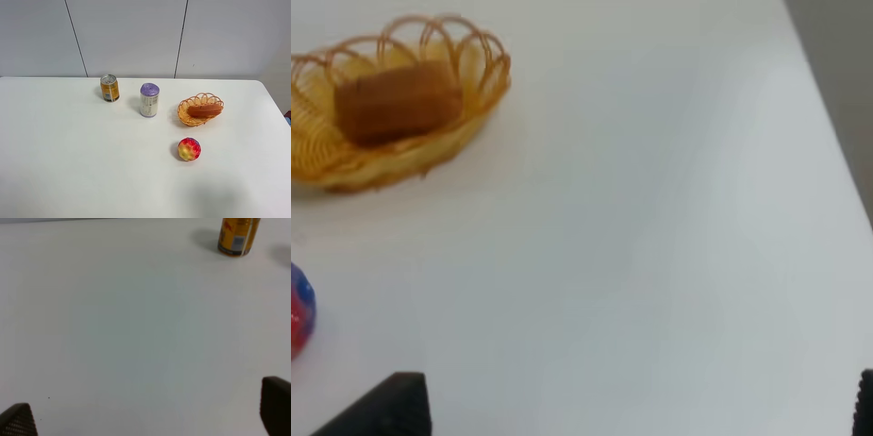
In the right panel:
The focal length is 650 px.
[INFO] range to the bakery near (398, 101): 39.9 cm.
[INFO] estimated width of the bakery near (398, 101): 4.1 cm.
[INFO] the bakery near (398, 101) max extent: 7.8 cm.
